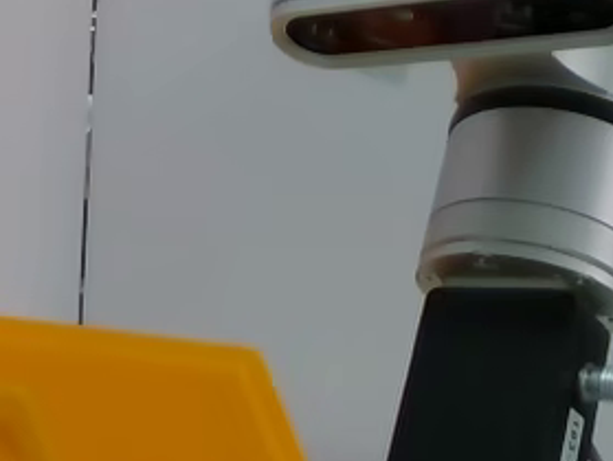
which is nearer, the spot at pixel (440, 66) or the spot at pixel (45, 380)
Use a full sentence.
Out of the spot at pixel (440, 66) and the spot at pixel (45, 380), closest to the camera is the spot at pixel (45, 380).

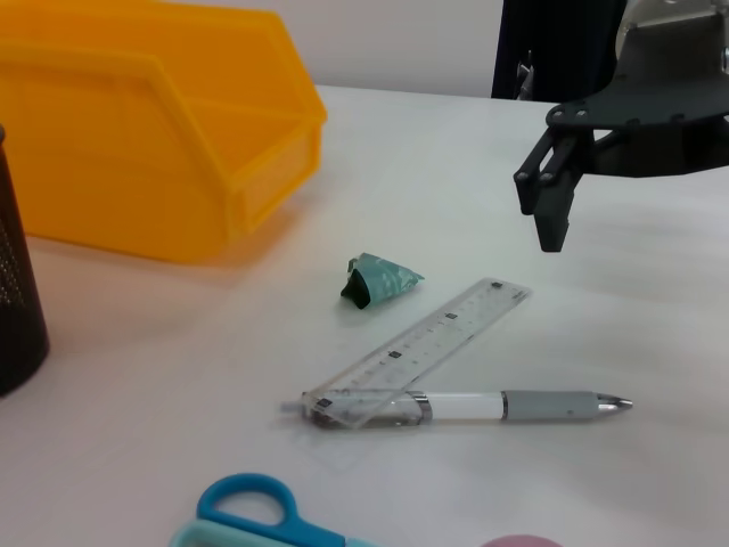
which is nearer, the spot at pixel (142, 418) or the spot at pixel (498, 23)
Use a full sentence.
Out of the spot at pixel (142, 418) and the spot at pixel (498, 23), closest to the camera is the spot at pixel (142, 418).

